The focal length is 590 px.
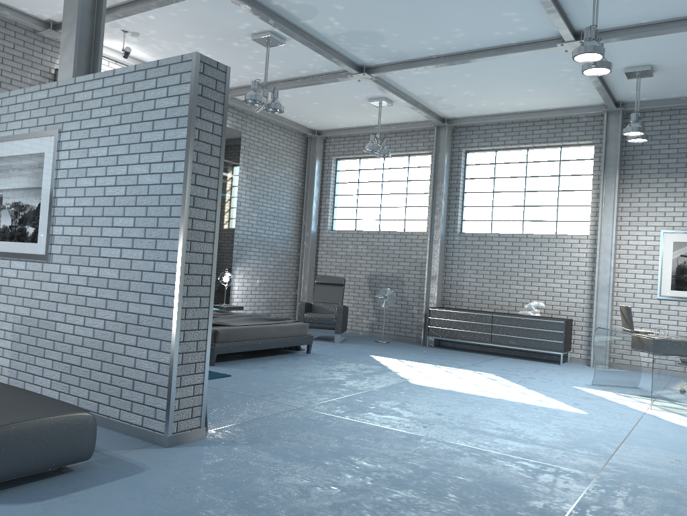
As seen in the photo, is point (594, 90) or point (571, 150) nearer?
point (594, 90)

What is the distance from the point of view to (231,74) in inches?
350

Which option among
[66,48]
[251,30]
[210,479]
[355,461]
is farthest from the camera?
[251,30]

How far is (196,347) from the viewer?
3887 mm

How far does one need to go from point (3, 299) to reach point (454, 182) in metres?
7.65

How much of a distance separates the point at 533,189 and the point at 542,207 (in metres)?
0.35

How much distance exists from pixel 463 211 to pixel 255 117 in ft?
13.6

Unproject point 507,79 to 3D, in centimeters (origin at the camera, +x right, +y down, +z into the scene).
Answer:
(228, -248, 829)

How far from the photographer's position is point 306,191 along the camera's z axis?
39.6 ft

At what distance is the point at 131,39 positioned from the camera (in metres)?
7.73

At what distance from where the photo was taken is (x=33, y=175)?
4.72 metres

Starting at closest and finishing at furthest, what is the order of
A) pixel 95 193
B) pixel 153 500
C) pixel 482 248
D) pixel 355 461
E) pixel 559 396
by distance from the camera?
pixel 153 500
pixel 355 461
pixel 95 193
pixel 559 396
pixel 482 248

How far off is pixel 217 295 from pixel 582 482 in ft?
24.3

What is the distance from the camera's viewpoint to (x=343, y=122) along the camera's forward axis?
1126cm

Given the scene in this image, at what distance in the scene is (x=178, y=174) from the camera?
3.81 metres

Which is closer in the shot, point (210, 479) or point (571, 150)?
point (210, 479)

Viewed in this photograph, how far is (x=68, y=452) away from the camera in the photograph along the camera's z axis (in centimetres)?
312

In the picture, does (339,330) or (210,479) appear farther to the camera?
(339,330)

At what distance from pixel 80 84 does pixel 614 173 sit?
756 cm

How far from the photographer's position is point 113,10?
22.2ft

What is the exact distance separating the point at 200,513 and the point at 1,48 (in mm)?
6642

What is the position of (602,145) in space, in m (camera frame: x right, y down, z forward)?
(4.05, -1.76, 9.29)

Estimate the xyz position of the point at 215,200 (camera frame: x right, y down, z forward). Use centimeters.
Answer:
(-85, -38, 398)
